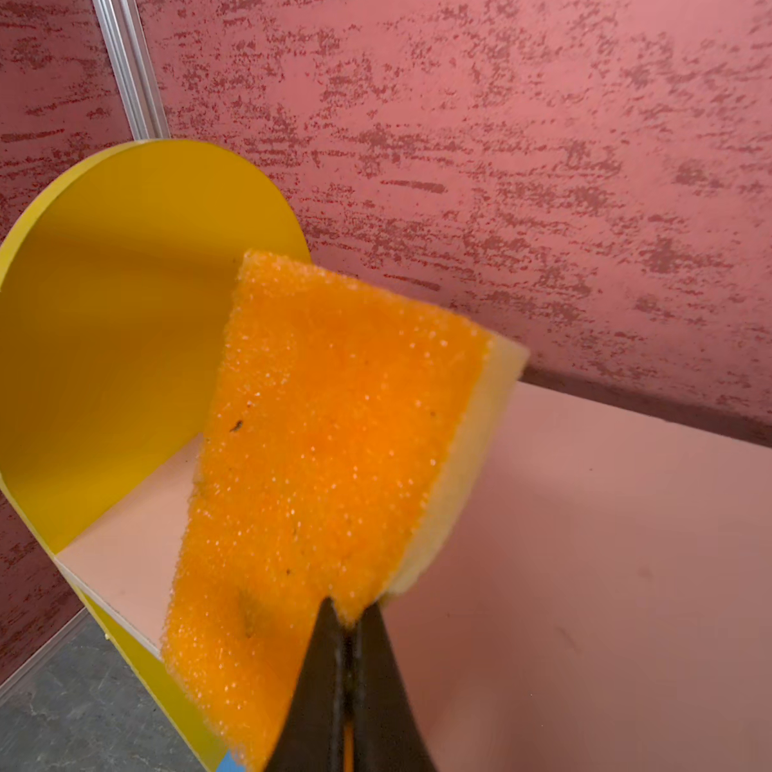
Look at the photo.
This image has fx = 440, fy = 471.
estimated 3D distance, the held orange sponge located at (332, 435) to the pink top board located at (666, 568): 14.8 cm
camera depth of the pink top board: 15.8 cm
lens-to-held orange sponge distance: 9.2 cm
the held orange sponge estimated length: 11.1 cm
